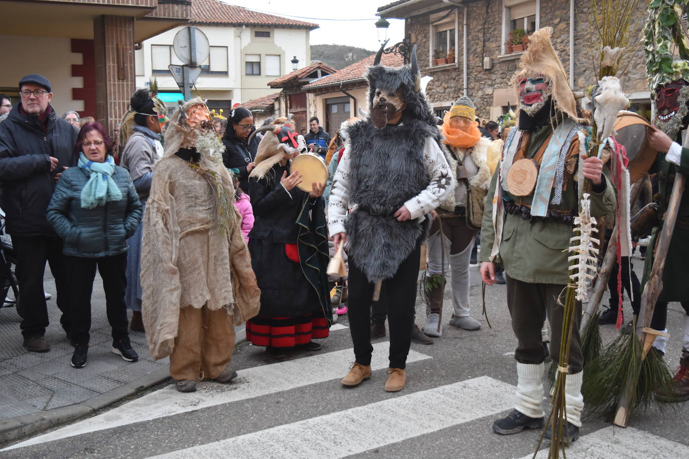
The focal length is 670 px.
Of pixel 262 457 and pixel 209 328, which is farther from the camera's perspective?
pixel 209 328

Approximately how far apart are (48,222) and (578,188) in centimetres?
390

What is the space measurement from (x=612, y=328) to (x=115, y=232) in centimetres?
454

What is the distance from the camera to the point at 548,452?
3574 millimetres

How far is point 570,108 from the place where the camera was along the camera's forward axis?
3572 mm

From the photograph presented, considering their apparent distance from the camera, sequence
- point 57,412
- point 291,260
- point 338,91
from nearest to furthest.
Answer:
point 57,412, point 291,260, point 338,91

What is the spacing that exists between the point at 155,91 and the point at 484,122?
22.5 ft

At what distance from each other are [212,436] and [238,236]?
1.54 meters

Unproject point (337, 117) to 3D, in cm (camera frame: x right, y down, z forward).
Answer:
(-35, -546, 3231)

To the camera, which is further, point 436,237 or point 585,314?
point 436,237

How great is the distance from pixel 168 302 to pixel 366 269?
1345 mm

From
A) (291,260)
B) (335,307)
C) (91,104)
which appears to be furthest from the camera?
(91,104)

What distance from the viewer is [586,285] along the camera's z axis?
2.98 metres

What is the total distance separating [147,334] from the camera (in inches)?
183

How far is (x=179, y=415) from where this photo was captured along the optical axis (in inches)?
168

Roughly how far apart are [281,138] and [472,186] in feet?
5.87

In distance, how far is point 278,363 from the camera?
5375 mm

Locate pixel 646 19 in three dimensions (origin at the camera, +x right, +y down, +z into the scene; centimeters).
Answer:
(200, -140, 443)

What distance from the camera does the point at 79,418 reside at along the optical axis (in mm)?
4359

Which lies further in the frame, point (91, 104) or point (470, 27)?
point (470, 27)

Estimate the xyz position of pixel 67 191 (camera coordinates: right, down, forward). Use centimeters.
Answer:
(-212, -29, 511)

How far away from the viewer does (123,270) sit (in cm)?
540

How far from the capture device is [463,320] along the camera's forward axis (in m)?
6.29
